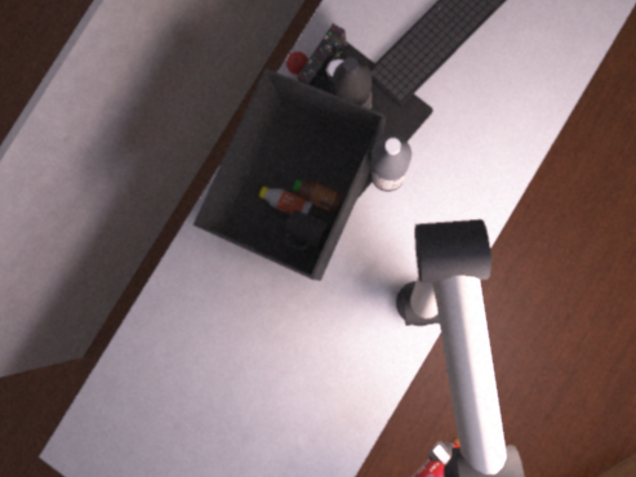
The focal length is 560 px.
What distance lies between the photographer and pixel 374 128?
1.367 meters

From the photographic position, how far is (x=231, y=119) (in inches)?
90.51

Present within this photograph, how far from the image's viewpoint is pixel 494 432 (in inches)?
33.27

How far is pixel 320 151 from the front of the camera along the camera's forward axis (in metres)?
1.480

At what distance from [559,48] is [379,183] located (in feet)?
1.944

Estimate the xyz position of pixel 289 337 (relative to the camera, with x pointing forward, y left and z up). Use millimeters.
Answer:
(1450, 73, -252)

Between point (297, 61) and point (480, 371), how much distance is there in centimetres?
95.3

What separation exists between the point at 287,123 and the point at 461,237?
0.832 metres

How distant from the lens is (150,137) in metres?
1.776

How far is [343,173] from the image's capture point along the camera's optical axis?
1.469 m

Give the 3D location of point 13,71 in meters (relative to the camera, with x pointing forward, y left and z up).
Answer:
(2.408, 1.339, 0.735)

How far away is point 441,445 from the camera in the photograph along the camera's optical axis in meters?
1.064

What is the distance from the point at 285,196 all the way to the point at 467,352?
732mm

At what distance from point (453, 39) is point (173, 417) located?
3.995 ft

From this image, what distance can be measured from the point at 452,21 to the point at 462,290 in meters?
0.941

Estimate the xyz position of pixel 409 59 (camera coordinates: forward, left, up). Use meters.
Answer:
(1.468, -0.240, 0.468)

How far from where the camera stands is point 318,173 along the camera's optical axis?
1.475 metres

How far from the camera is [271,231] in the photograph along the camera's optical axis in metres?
1.473
